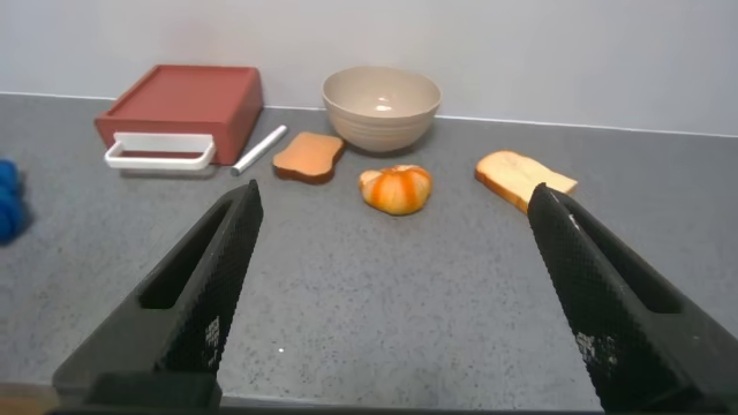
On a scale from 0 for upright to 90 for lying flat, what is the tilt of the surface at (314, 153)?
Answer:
~89 deg
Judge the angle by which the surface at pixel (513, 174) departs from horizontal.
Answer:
~0 deg
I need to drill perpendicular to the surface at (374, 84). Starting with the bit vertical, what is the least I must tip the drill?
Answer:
~61 deg
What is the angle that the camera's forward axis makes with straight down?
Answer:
~49 deg
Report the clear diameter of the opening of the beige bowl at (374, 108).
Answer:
~18.7 centimetres
